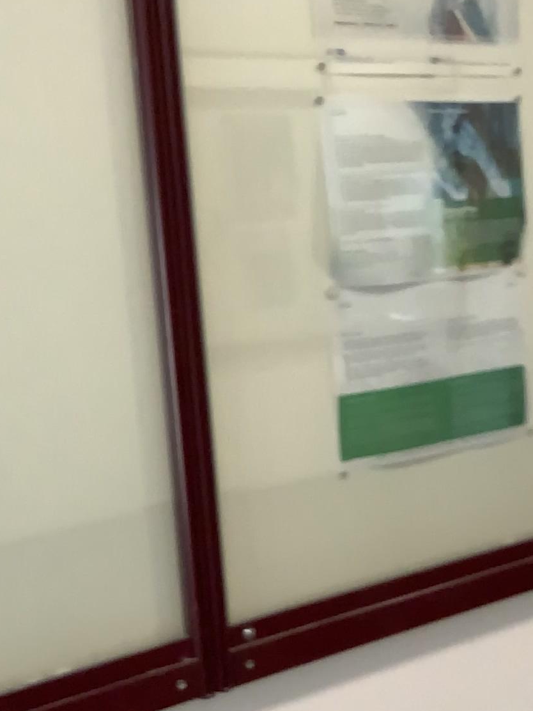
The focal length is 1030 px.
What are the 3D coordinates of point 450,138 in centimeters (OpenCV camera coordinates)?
(30, -36, 172)

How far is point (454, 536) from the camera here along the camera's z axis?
180 centimetres

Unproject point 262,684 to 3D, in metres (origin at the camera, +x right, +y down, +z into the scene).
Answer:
(-0.01, 0.53, 1.64)

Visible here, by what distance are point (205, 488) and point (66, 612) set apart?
0.26m

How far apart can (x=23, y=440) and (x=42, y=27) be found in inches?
21.5

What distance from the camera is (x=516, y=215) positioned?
1.82 meters

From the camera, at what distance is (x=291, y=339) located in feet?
5.26

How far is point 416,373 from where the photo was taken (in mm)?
1726

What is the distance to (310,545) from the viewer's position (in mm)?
1647

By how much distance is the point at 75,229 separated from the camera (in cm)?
141

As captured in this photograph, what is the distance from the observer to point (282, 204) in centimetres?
158

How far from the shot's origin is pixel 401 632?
5.82 ft

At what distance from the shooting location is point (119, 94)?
56.3 inches

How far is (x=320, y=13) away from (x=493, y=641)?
3.76 ft

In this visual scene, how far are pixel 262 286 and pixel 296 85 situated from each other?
31cm

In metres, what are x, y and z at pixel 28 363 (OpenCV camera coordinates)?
(-0.32, 0.01, 1.38)
